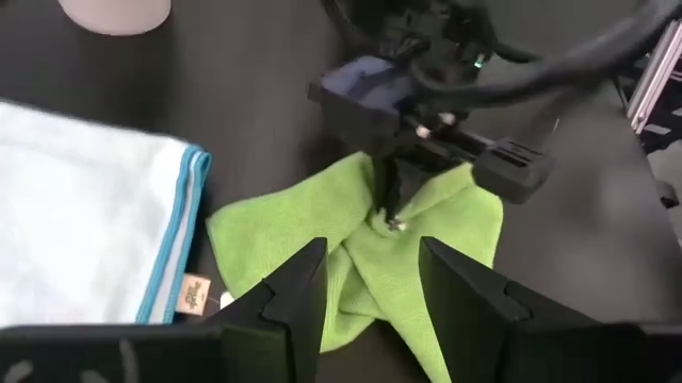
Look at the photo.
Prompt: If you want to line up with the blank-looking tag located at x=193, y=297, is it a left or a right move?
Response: left

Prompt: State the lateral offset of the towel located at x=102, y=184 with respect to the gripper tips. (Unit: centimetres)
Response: left by 17.0 centimetres

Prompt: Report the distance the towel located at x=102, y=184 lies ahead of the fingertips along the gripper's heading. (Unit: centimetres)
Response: 11.8 centimetres

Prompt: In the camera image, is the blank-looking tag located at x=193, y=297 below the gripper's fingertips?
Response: yes

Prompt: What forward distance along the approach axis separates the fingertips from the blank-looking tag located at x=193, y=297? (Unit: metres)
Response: 0.103 metres

